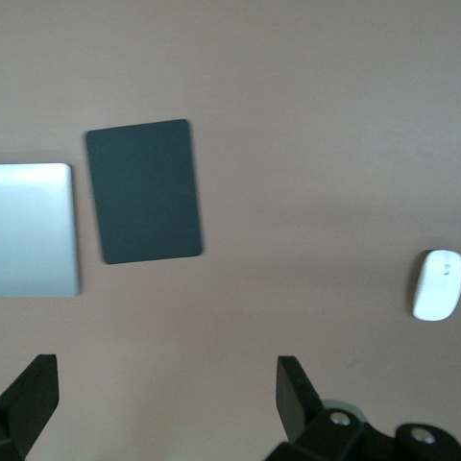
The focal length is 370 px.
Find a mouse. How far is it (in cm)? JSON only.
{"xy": [442, 273], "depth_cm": 54.8}
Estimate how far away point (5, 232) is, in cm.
58.3
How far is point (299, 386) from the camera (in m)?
0.126
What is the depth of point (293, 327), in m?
0.599
